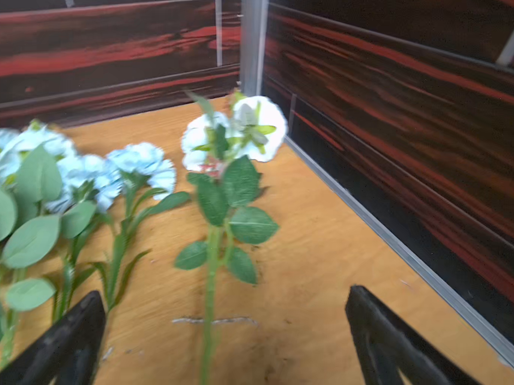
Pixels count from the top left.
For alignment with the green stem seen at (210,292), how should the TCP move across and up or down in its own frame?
Left 0.4 inches / down 3.6 inches.
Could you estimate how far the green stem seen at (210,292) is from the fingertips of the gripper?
4.6 inches.
